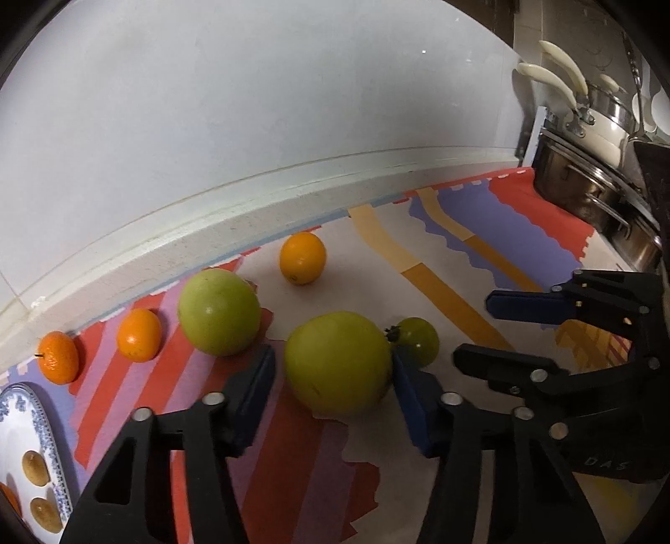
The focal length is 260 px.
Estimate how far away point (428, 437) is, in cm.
6.6
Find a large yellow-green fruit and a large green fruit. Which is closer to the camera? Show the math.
Large yellow-green fruit: at (338, 355), depth ≈ 9.7 cm
Large green fruit: at (220, 309), depth ≈ 12.2 cm
Comparison: 9.7 < 12.2
Closer: large yellow-green fruit
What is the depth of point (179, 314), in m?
0.12
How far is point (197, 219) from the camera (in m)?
0.16
